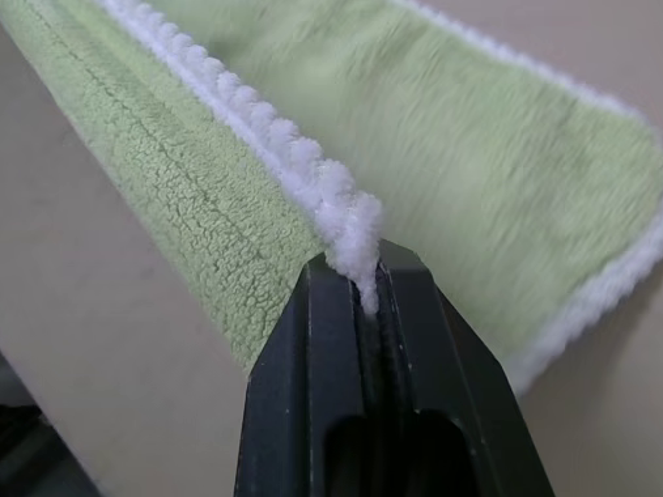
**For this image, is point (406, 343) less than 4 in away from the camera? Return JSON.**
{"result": true}

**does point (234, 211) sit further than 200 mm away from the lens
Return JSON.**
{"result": false}

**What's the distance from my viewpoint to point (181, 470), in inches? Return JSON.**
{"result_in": 5.8}

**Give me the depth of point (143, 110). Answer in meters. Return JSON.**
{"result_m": 0.123}

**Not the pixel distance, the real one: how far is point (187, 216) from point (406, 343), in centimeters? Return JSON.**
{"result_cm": 6.0}

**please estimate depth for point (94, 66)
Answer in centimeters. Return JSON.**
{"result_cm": 13.6}

